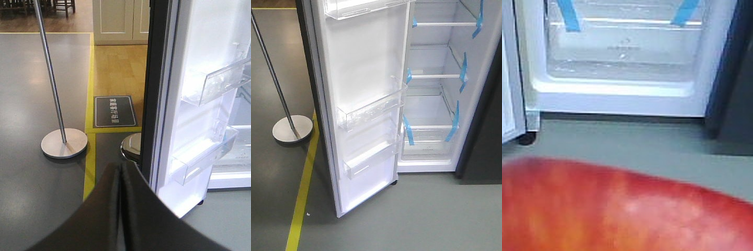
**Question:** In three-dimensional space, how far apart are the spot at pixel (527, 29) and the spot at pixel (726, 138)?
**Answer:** 0.44 meters

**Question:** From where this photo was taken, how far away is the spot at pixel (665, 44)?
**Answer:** 1.24 meters

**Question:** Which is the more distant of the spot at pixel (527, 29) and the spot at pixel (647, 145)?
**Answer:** The spot at pixel (647, 145)

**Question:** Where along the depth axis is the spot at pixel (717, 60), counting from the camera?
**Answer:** 1.21 meters

